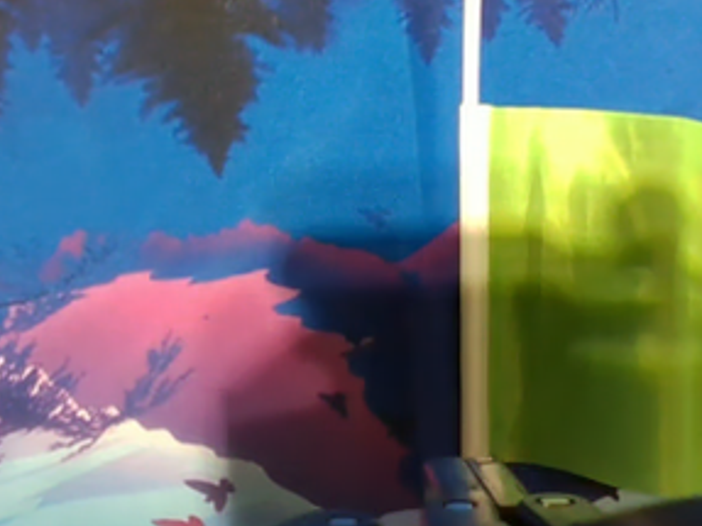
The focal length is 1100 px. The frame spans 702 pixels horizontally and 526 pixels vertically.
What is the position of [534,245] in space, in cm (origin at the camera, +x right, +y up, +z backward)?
(7.0, 0.7, -42.9)

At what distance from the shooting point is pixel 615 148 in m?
0.425

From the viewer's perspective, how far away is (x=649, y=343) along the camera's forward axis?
44.1 cm

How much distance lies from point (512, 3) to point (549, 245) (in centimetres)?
9.3

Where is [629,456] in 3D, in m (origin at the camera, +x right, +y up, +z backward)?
(0.110, -0.076, -0.449)

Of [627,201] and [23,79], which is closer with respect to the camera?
[23,79]

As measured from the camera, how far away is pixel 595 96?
420mm

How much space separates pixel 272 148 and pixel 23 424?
0.476 feet

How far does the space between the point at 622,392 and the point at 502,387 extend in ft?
0.155

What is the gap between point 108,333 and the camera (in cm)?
42.2

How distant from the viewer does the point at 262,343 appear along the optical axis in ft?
1.403

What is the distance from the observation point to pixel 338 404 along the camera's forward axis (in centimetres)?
43.5

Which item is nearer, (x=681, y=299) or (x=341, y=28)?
(x=341, y=28)

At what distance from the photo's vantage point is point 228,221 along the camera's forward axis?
0.417 metres

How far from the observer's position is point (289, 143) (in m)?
0.413

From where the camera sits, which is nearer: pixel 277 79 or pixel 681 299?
pixel 277 79

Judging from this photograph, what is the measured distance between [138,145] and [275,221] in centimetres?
5.9

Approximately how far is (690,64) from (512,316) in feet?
0.378

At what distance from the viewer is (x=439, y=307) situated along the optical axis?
43.1cm

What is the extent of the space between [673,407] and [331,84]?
0.186 metres

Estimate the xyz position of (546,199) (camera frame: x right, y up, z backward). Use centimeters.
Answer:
(7.4, 2.4, -42.6)
